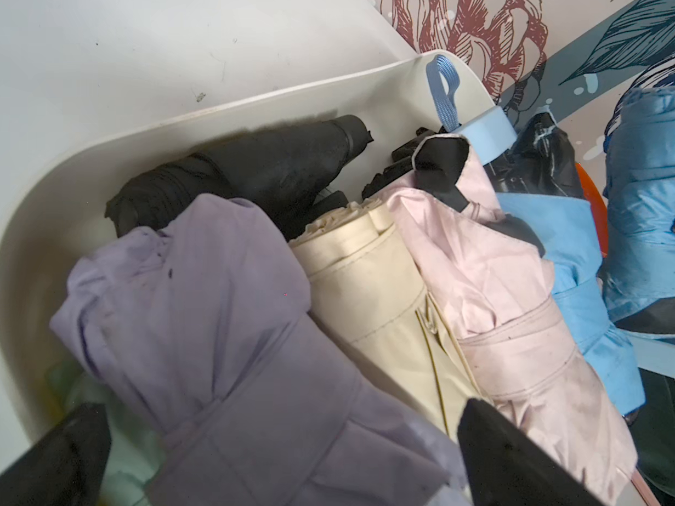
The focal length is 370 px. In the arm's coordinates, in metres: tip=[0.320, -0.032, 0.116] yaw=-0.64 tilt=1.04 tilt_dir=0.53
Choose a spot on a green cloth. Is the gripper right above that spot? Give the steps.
Green cloth: pixel (135, 454)
Going straight down, the gripper lands at: (268, 416)
Gap right in the image: about -0.022 m
Gap up in the image: about -0.012 m
Image right, in the arm's axes = (cos(yaw), sin(yaw)) = (cos(-0.64), sin(-0.64)) = (0.802, -0.597)
Image up, in the arm's axes = (-sin(yaw), cos(yaw)) = (0.597, 0.802)
Move = gap right * image right + gap up * image up = -0.022 * (0.802, -0.597) + (-0.012) * (0.597, 0.802) = (-0.025, 0.004) m
New position = tip + move = (0.320, -0.032) + (-0.025, 0.004) = (0.295, -0.028) m
Distance to move = sqrt((-0.025)^2 + 0.004^2) = 0.025 m
Lined up (within 0.02 m)? 0.025 >= 0.02, so no
